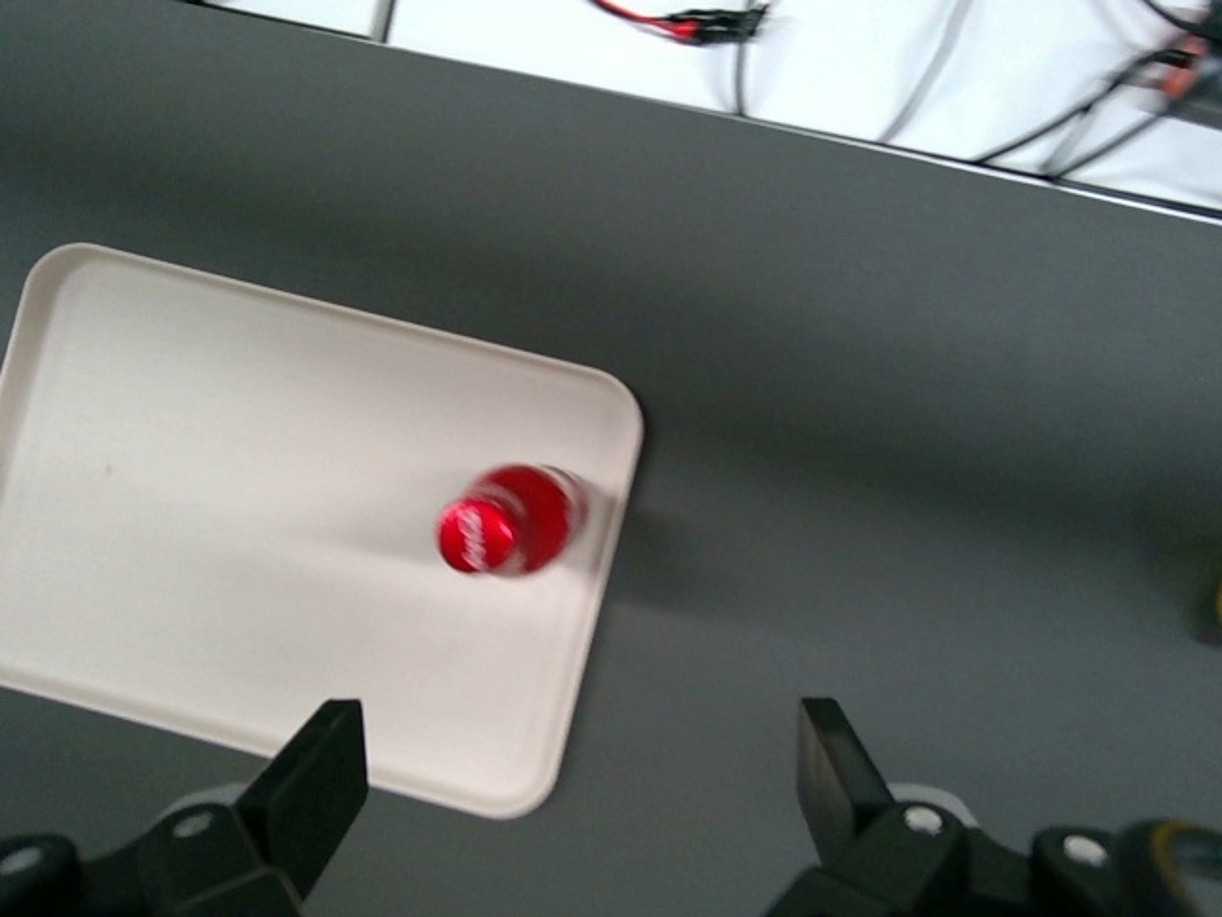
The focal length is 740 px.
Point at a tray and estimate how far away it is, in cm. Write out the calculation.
Pixel: (235, 457)
Edge pixels: (236, 747), (345, 309)
Span in pixels = √((345 − 236)² + (747 − 309)²) = 451 px
Actual span ≈ 27.0 cm
Distance = focal length × actual span / span in pixels = 740 × 27.0 / 451 = 44.3 cm
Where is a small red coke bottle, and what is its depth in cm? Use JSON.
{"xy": [520, 514], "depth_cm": 28.8}
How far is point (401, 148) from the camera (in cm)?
44.3
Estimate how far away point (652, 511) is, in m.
0.438
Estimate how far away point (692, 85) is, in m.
0.443
